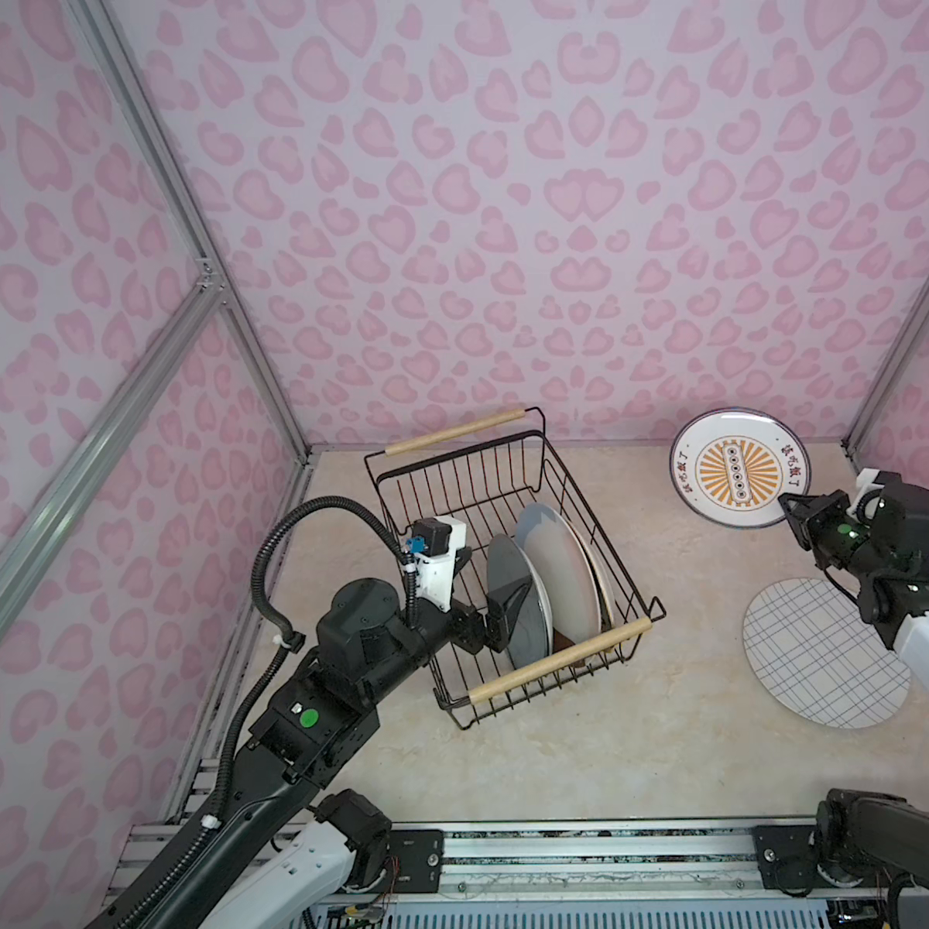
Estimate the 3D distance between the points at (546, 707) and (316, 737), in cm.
45.5
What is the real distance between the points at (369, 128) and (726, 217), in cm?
54.8
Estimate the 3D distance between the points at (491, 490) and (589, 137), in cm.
60.3
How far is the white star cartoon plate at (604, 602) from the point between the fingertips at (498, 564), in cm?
18.2
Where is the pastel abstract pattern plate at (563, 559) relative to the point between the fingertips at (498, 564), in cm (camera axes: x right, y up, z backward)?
8.0, -0.9, -13.4
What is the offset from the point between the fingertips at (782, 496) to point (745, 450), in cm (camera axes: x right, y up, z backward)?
-3.9, 6.9, -4.1
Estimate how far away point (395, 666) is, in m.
0.551
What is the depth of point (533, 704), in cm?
86.7
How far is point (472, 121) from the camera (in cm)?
81.1
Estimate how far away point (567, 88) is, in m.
0.786
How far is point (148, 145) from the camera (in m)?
0.784
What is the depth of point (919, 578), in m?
0.632
